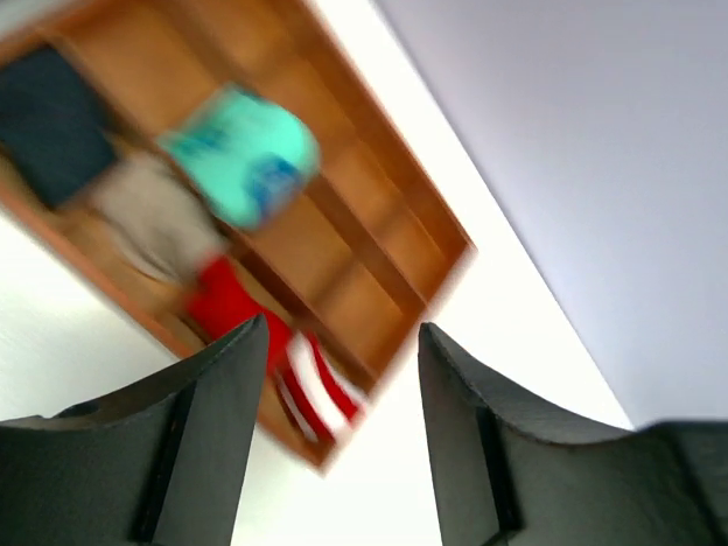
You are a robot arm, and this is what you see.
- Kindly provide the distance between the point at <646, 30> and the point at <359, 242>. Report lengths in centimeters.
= 26.9
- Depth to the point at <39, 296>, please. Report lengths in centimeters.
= 29.5
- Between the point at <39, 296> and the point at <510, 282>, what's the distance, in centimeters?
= 48.2
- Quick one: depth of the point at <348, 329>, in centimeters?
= 41.3
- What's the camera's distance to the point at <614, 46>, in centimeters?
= 35.6
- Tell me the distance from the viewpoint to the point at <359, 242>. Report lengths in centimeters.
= 40.5
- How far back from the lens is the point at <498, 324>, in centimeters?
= 55.6
